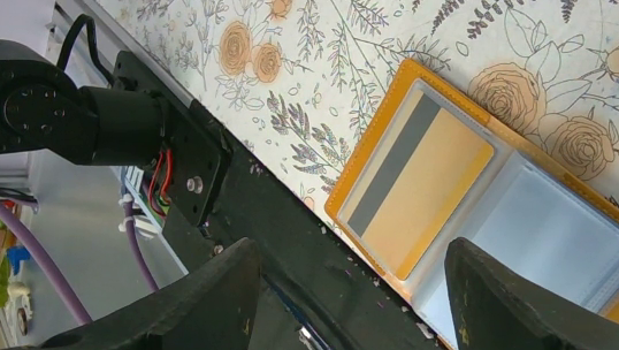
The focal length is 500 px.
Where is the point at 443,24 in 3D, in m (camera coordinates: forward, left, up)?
(0.248, -0.068, 0.076)

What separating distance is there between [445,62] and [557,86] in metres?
0.06

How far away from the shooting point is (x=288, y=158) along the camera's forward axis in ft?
1.09

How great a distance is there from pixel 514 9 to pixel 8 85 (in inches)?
11.97

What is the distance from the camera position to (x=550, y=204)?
0.649ft

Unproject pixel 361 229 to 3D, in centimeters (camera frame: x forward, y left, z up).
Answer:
(27.4, -2.9, -3.0)

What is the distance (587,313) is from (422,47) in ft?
0.64

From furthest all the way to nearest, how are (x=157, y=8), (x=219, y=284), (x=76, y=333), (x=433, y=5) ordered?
1. (x=157, y=8)
2. (x=433, y=5)
3. (x=219, y=284)
4. (x=76, y=333)

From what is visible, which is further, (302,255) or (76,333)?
(302,255)

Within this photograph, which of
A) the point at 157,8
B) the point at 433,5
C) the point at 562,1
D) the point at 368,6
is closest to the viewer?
the point at 562,1

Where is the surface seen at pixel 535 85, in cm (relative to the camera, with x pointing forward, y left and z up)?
(21.4, -10.1, 4.0)

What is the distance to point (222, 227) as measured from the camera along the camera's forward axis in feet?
1.25

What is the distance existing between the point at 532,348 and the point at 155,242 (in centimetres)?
42.3

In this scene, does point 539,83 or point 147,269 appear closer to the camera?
point 539,83

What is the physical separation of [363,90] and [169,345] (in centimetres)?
22.6

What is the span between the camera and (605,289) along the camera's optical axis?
0.600ft

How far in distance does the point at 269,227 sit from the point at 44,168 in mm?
459

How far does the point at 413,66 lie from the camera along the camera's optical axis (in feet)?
0.82

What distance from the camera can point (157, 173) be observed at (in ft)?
1.40

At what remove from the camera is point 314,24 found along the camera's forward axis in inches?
12.38

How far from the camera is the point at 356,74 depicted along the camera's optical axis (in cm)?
29.0

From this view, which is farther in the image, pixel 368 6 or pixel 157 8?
pixel 157 8

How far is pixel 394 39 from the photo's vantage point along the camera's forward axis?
0.27 metres
